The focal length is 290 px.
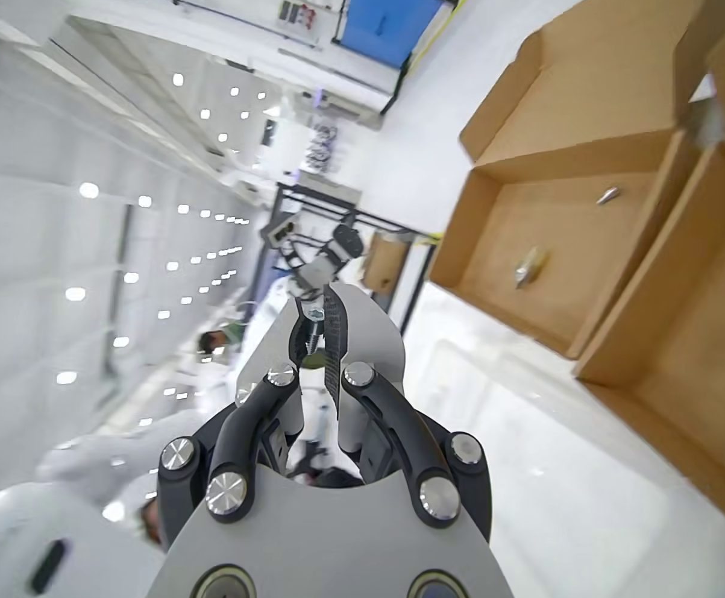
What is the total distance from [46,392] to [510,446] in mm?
4971

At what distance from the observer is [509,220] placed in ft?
1.63

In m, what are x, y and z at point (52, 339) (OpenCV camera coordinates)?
(-3.717, 0.491, 3.098)

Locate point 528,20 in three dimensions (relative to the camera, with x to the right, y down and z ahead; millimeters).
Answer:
(967, -1610, 1613)

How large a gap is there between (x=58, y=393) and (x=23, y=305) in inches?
53.54

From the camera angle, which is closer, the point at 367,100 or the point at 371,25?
the point at 371,25

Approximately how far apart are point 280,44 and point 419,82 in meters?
1.86

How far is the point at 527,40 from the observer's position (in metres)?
0.47

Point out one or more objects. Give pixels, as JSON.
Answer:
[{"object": "small screw", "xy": [313, 333]}]

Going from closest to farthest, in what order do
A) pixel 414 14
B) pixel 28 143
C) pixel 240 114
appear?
pixel 28 143, pixel 414 14, pixel 240 114

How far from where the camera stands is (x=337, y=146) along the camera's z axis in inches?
201.33

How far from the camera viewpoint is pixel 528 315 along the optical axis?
41.0 centimetres

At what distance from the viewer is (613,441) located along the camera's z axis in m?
0.27

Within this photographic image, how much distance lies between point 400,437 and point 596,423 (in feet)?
1.08

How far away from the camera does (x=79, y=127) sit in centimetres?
286.0

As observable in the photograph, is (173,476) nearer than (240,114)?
Yes

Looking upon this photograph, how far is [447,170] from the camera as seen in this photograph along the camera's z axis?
2.20m

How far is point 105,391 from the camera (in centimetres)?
404.8
